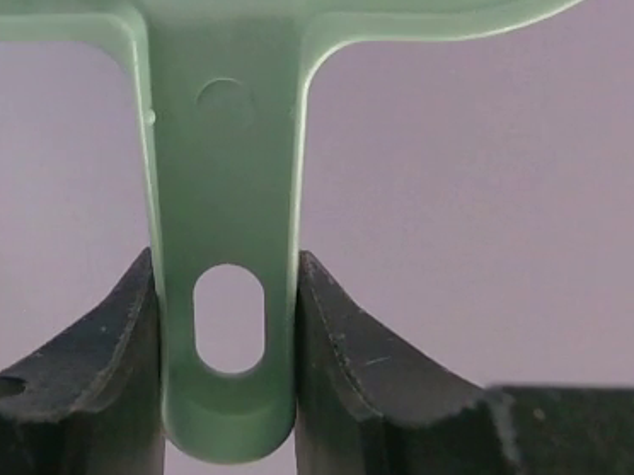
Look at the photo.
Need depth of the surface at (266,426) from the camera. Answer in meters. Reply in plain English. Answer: The surface at (266,426) lies at roughly 0.122 m from the camera.
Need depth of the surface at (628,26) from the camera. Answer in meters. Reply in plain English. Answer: The surface at (628,26) lies at roughly 0.319 m from the camera.
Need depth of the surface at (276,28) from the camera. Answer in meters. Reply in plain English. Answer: The surface at (276,28) lies at roughly 0.099 m from the camera.
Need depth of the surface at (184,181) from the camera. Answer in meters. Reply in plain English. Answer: The surface at (184,181) lies at roughly 0.108 m from the camera.
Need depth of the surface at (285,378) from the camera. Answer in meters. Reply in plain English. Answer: The surface at (285,378) lies at roughly 0.121 m from the camera.
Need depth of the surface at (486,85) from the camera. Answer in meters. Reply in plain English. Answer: The surface at (486,85) lies at roughly 0.345 m from the camera.
